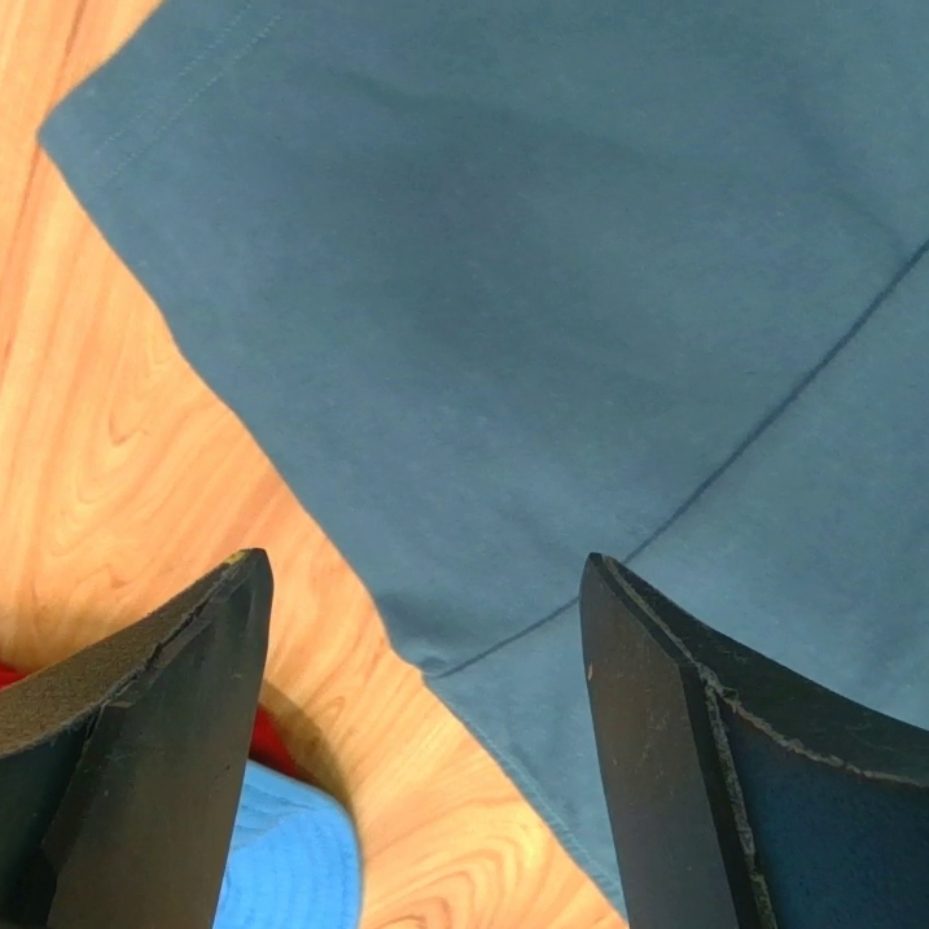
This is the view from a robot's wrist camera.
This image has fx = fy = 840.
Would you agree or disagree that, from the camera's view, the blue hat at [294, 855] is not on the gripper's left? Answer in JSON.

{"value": "disagree"}

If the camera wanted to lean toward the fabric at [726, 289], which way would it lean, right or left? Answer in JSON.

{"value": "right"}

